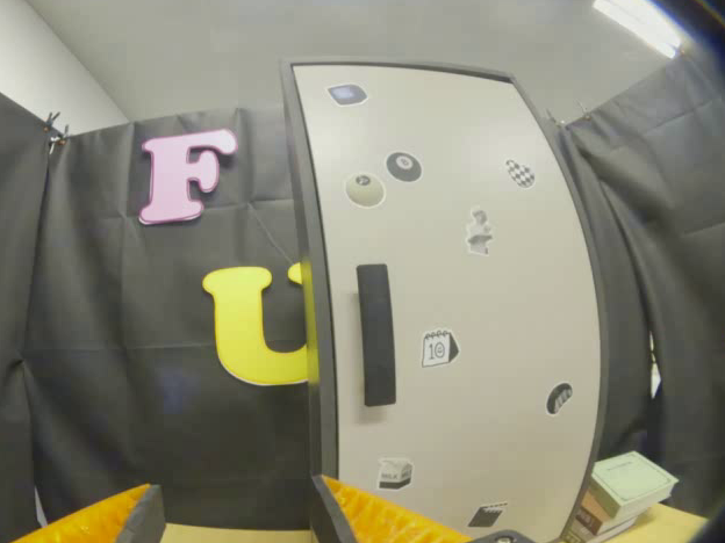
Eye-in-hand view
Which object, the dark vertical handle at 378,335 or point 253,201, has more distance to the camera? Use a full sentence. Answer: Of the dark vertical handle at 378,335 and point 253,201, the camera is farther from point 253,201.
Of point 381,388 and point 532,311, which has the smaller depth? Use a full sentence. Answer: Looking at point 381,388 and point 532,311, the camera sits closer to point 381,388.
What is the depth value of point 503,339? In millimeters, please. Use a full sentence. Answer: Seen from the camera, point 503,339 lies at a depth of 402 mm.
